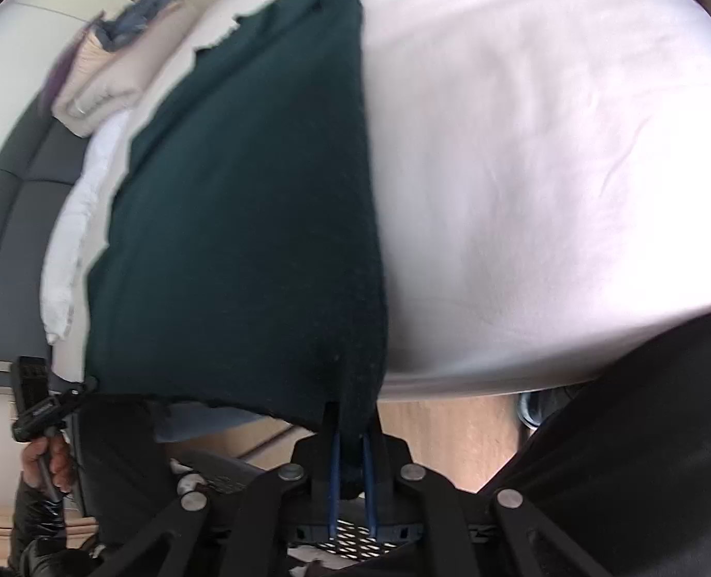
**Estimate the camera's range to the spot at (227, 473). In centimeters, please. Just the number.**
31.4

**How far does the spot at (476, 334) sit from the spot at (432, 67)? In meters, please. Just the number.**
0.112

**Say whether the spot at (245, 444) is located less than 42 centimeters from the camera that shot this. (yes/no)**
No.

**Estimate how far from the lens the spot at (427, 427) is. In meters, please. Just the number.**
0.698

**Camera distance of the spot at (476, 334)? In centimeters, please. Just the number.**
9.4

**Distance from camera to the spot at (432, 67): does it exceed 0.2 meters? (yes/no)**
No.

